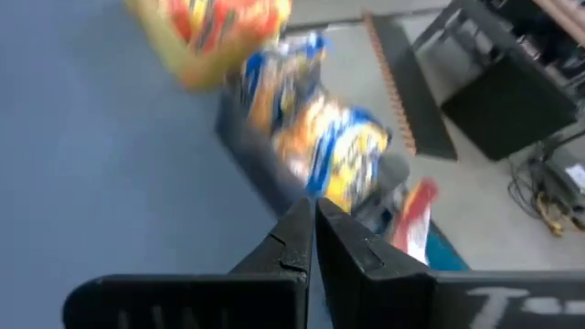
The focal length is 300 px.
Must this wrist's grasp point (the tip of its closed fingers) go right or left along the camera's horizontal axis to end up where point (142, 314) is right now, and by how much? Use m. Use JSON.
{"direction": "left", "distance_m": 0.028}

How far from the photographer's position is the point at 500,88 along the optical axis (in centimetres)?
195.5

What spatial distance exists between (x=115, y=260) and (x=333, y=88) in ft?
5.71

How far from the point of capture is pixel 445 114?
226.1cm

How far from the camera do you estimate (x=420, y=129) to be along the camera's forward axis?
202.1 centimetres

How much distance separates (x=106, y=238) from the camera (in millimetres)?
241

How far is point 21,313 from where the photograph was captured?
0.653ft

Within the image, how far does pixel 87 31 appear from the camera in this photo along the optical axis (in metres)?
0.33

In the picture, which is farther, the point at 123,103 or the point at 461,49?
the point at 461,49

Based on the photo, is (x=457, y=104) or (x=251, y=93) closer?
(x=251, y=93)

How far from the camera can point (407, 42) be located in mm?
2581

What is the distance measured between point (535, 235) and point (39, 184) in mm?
2626

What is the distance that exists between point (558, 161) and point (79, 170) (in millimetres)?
3334

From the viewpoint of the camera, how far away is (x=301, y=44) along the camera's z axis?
29.4 cm

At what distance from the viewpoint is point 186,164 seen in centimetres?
30.2

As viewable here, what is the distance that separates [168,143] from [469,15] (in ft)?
9.00

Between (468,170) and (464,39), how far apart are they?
4.304 ft

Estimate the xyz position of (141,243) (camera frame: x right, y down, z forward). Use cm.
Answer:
(-12.7, 6.8, 25.0)

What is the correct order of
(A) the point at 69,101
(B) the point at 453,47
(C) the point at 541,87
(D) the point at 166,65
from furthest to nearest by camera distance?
(B) the point at 453,47 > (C) the point at 541,87 > (D) the point at 166,65 > (A) the point at 69,101

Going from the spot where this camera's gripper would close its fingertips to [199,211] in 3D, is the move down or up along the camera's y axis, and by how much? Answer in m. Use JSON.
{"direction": "down", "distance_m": 0.028}

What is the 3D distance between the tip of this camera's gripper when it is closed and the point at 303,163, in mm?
175

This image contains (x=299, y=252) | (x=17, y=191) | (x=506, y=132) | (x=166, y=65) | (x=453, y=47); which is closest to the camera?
(x=299, y=252)

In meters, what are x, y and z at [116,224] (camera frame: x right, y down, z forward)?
(-0.147, 0.052, 0.249)

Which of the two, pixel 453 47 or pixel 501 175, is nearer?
pixel 501 175

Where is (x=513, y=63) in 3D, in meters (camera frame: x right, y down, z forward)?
(1.399, -0.626, 1.857)

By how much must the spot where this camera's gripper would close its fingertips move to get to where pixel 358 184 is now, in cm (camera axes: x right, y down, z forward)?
(5.4, 0.2, 17.7)

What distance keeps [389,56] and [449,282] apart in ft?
8.41
